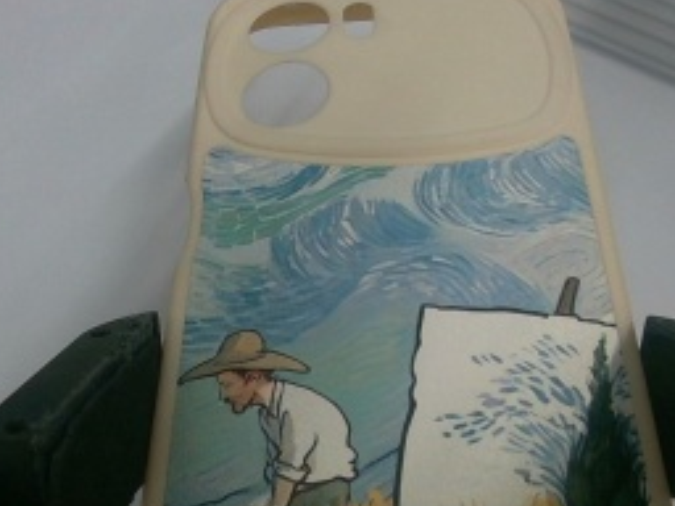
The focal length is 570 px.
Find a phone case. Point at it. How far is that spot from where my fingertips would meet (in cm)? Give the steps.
Where the fingertips would meet: pixel (396, 346), depth ≈ 11.4 cm
Phone case: pixel (407, 470), depth ≈ 7.7 cm
Ahead = object depth − fingertip depth = 7.7 − 11.4 = -3.7 cm
Right of the fingertips ≈ -0.2 cm
Down from the fingertips ≈ 1.4 cm
Distance = √(ahead² + right² + down²) = √((-3.7)² + (-0.2)² + 1.4²) = 4.0 cm
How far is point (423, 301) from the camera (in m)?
0.09
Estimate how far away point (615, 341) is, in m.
0.09
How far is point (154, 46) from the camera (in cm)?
19.2
